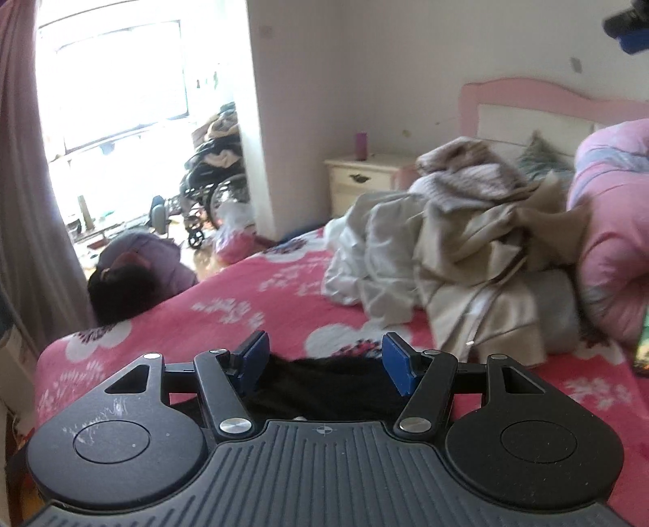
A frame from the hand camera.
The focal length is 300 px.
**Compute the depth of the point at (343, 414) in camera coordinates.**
Maybe 35.8 cm.

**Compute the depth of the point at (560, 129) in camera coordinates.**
Maybe 97.0 cm.

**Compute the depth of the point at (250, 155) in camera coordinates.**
Maybe 175.8 cm.

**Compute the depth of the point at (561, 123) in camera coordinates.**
Maybe 95.5 cm.

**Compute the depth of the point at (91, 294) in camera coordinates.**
Maybe 62.0 cm.

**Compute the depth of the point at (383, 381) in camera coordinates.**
Maybe 40.8 cm.

